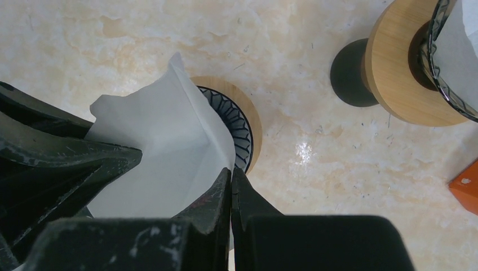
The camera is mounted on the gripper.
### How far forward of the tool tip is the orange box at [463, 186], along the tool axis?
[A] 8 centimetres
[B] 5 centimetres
A

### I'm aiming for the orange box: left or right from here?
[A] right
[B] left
A

